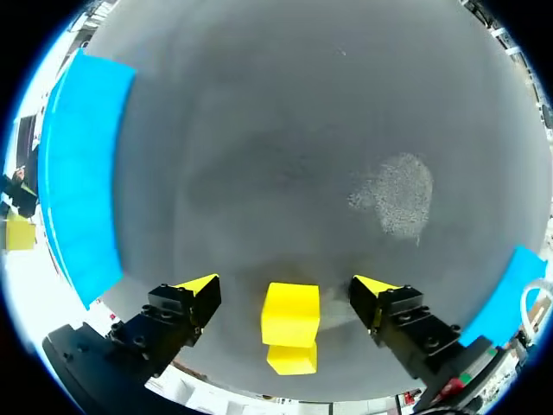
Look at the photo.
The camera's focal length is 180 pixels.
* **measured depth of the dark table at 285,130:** 3.4 in.
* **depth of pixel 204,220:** 4.2 in.
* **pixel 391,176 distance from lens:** 3.4 in.
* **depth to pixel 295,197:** 3.8 in.
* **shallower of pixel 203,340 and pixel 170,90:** Pixel 170,90.
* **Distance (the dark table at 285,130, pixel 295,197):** 1.4 in.
